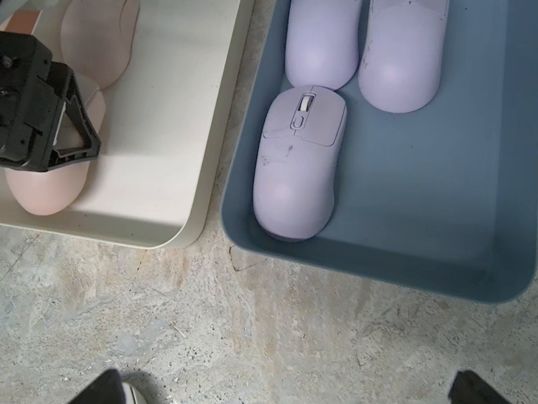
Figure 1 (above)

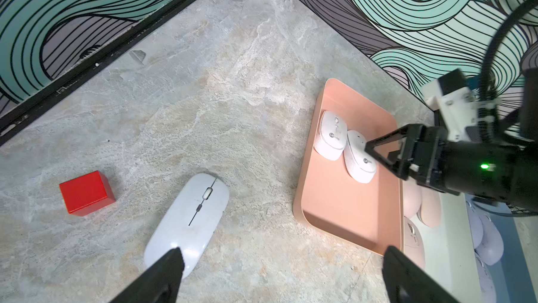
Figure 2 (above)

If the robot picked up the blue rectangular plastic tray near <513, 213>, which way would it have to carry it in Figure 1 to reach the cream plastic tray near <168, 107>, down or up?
up
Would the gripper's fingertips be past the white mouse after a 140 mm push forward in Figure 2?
yep
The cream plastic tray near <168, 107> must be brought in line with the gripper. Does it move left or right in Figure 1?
right
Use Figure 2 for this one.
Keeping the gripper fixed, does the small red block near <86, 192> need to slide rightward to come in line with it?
yep
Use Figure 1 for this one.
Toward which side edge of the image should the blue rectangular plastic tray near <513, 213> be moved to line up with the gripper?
left
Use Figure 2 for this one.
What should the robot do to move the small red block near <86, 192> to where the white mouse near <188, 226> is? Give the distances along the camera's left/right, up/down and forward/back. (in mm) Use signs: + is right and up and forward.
86, -42, 28
